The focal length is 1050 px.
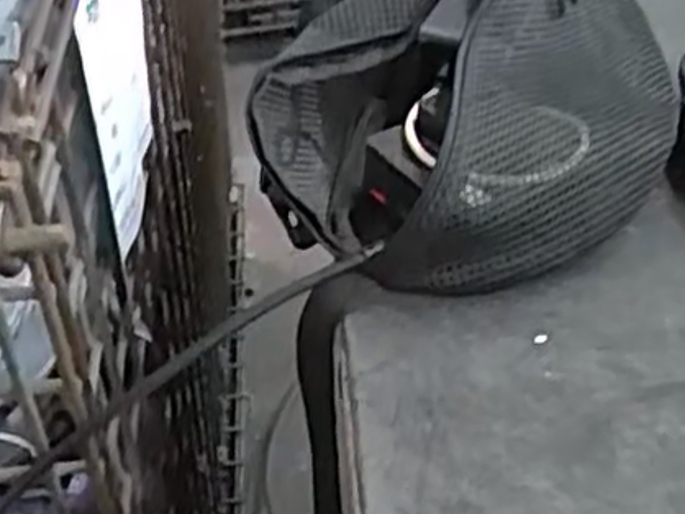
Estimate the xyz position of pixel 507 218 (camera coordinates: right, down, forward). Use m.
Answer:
(0.066, -0.015, 0.416)

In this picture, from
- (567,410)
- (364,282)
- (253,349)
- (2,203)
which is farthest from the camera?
(253,349)

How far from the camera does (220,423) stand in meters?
1.173

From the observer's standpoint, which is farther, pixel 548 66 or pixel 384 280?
pixel 548 66

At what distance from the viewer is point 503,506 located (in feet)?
1.158

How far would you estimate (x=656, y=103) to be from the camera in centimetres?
48.4

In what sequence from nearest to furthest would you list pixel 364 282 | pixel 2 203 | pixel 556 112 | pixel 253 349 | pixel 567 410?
pixel 2 203 → pixel 567 410 → pixel 364 282 → pixel 556 112 → pixel 253 349

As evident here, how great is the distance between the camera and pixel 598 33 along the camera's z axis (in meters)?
0.505

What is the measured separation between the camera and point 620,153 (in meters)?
0.456

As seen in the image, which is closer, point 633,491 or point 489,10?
point 633,491

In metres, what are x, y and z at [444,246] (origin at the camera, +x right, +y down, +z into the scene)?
(0.040, -0.004, 0.408)

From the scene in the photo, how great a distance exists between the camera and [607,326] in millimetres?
414

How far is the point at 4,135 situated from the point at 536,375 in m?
0.208

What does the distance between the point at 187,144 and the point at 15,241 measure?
65.9 cm

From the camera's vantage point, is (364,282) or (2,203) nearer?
(2,203)

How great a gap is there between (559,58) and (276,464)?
943 mm

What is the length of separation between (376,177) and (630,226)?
0.367 ft

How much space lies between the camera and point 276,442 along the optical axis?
1349mm

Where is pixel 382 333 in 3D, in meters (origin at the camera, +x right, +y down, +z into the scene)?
(0.016, 0.030, 0.409)

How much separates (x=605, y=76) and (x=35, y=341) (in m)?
0.298

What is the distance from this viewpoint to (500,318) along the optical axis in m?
0.417

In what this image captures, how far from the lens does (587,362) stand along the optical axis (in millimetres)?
401

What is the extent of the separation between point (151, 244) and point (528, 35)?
0.328m
